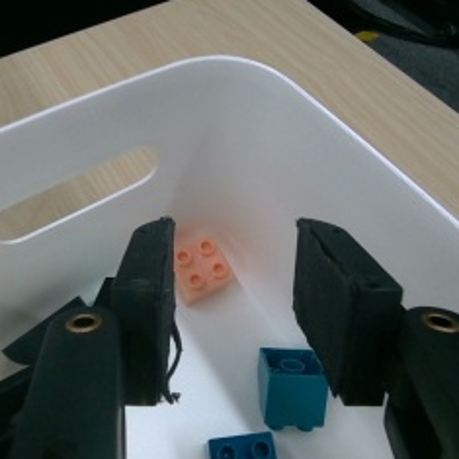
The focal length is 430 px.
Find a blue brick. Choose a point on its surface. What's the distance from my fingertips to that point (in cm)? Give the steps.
Where the fingertips would meet: at (232, 248), depth ≈ 11.2 cm
Blue brick: at (290, 375), depth ≈ 21.9 cm
Forward = object depth − fingertip depth = 21.9 − 11.2 = 10.7 cm
Right of the fingertips ≈ 3.8 cm
Down from the fingertips ≈ 7.2 cm
Straight-line distance = √(forward² + right² + down²) = √(10.7² + 3.8² + 7.2²) = 13.4 cm
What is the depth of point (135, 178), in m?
0.33
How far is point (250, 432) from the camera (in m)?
0.23
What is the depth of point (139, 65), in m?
0.40
